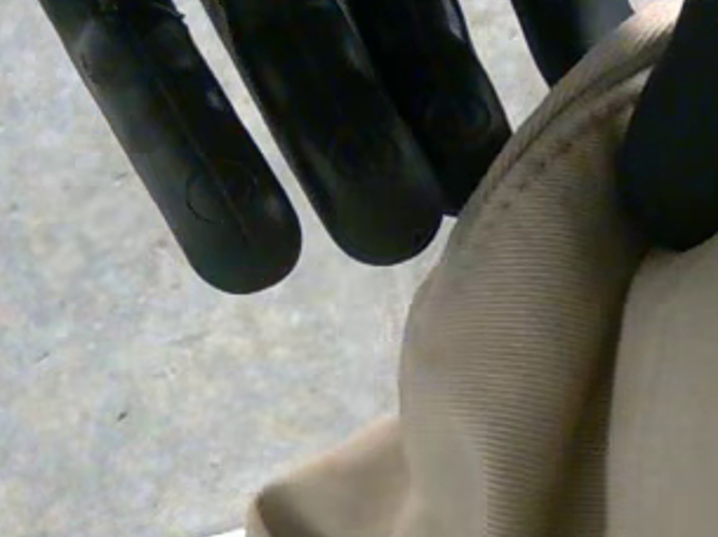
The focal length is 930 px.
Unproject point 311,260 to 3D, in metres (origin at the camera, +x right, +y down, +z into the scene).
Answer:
(-0.032, -0.006, 0.672)

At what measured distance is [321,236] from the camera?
0.672 meters

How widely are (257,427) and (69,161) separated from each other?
0.729ft

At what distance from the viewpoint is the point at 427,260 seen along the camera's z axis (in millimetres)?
682

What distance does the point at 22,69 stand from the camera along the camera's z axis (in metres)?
0.633

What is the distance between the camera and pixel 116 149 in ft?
2.121

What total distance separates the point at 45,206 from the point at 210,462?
0.208m

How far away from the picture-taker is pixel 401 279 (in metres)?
0.682

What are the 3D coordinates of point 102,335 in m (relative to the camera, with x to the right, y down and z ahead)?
(-0.172, 0.046, 0.657)

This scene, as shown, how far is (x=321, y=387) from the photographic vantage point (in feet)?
2.239

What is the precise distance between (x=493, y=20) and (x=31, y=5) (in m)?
0.311

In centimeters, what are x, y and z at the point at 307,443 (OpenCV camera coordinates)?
(-3.6, 12.7, 68.3)

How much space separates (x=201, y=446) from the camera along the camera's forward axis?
26.52 inches

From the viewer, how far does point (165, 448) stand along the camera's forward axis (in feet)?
2.200

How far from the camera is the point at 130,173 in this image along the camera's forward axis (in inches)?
25.56

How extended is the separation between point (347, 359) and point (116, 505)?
0.188 meters

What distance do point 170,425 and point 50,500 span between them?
0.093m
